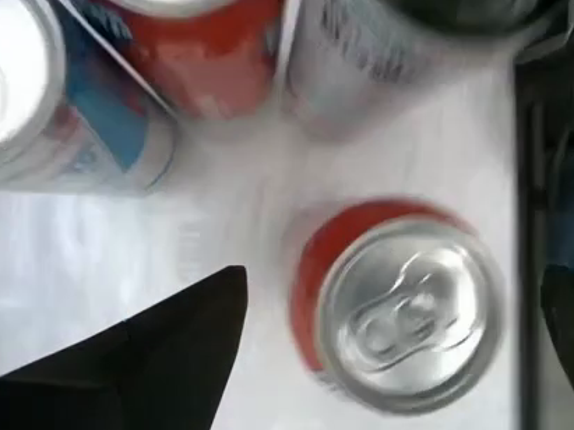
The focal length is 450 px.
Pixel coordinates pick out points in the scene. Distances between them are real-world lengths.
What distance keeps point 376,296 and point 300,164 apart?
5.23 inches

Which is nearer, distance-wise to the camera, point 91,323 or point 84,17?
point 84,17

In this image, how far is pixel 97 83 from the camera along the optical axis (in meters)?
0.121

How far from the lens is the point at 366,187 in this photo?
0.791 feet

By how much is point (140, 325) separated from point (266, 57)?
114 mm

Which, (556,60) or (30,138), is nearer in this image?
(30,138)

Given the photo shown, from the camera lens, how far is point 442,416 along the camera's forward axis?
249mm

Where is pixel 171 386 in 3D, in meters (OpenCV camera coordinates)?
(-0.018, 0.027, 0.075)

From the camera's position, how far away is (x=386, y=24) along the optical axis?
0.301 ft

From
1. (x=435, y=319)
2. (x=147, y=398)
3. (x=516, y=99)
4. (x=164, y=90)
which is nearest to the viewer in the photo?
(x=147, y=398)

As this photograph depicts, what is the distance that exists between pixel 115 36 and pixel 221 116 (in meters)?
0.089

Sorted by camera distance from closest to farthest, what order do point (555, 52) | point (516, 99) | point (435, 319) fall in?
point (435, 319) < point (555, 52) < point (516, 99)

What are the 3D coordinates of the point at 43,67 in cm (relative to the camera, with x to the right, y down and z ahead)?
(-5.0, -3.1, 10.0)

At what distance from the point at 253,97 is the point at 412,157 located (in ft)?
0.311

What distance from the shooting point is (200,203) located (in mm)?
236

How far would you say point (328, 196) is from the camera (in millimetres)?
240

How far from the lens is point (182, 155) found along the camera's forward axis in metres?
0.234

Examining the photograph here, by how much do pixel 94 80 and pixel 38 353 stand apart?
0.167 m

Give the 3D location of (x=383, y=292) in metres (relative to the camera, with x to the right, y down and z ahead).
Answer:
(0.025, 0.020, 0.116)

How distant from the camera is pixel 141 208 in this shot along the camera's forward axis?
23.4cm

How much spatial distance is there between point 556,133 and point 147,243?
228 mm

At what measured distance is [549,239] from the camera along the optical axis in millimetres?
249

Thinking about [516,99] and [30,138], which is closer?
[30,138]
